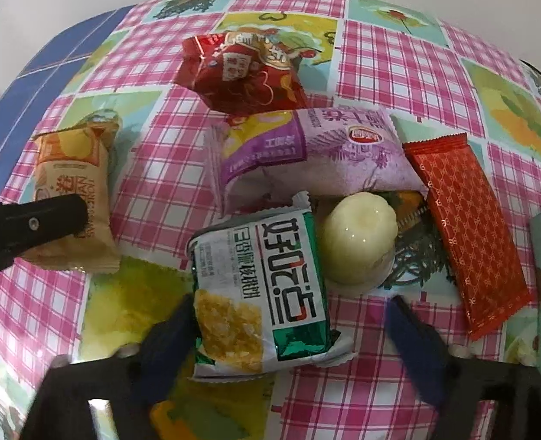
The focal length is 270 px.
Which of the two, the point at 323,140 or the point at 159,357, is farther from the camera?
the point at 323,140

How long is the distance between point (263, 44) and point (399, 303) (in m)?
0.150

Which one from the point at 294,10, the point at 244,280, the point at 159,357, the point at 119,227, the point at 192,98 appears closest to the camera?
the point at 159,357

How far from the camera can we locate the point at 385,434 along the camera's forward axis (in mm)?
90

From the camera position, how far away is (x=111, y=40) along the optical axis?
0.763 feet

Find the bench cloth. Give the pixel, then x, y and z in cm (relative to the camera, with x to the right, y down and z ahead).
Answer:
(395, 60), at (10.1, -13.4, 17.6)

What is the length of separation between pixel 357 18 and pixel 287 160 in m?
0.218

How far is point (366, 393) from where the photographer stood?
100mm

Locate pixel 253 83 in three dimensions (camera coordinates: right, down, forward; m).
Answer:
(-0.011, -0.077, 0.136)

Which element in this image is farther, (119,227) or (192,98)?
(192,98)

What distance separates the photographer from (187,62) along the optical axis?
0.127 meters

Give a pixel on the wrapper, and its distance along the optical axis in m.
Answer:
[468, 229], 0.116 m

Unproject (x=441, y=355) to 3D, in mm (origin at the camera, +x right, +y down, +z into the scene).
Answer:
(52, 42, 62)

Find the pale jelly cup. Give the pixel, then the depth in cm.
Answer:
[358,240], 9.5 cm

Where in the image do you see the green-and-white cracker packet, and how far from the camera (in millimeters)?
[262, 294], 96 millimeters

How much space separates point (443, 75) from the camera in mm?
171

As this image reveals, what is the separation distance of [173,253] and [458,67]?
282mm

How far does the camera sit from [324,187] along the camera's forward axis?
117mm

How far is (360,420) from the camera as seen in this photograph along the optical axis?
0.095 m

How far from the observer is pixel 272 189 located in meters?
0.117

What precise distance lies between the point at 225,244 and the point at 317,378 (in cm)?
7.3
